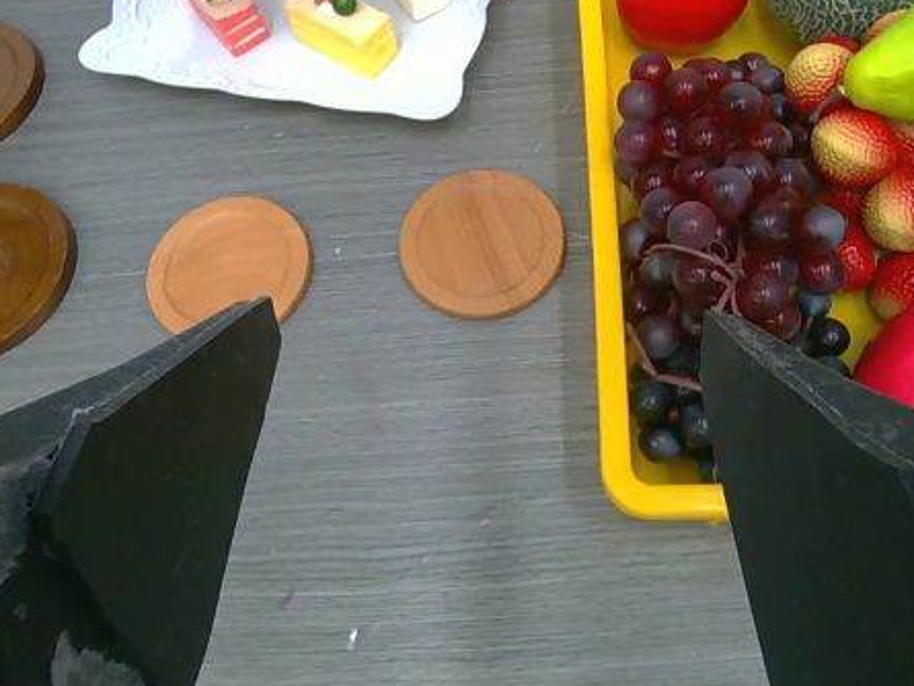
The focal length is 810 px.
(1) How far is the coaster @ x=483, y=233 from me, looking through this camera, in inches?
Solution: 17.2 inches
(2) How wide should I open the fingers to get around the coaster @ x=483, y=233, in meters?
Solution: 0.088 meters
